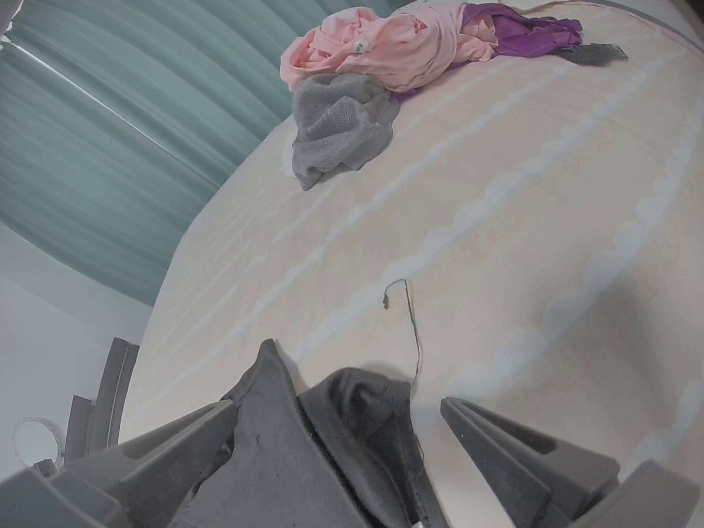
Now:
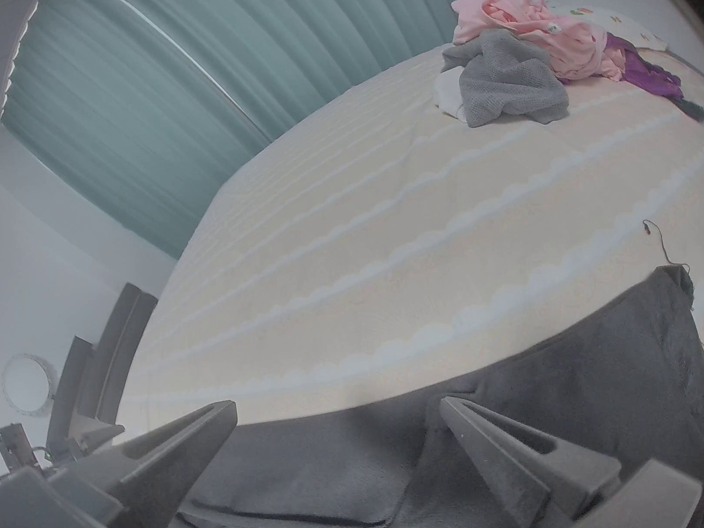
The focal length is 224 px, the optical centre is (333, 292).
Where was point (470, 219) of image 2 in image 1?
[261, 306]
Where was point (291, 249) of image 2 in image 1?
[193, 324]
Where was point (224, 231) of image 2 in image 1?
[172, 295]
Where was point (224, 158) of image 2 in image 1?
[181, 209]
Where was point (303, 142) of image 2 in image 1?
[225, 202]
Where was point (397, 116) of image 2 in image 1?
[273, 178]
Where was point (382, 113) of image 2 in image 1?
[269, 172]
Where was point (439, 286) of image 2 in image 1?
[235, 365]
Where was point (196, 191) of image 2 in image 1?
[162, 242]
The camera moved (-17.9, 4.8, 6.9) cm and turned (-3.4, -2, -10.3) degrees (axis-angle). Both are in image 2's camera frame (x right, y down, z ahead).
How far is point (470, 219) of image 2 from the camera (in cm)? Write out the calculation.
In image 1: (261, 306)
Lens distortion: too large to triangulate
Depth by eye ≈ 16.1 cm
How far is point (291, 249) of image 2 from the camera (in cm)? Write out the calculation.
In image 1: (193, 324)
Lens distortion: too large to triangulate
Depth by eye ≈ 28.9 cm
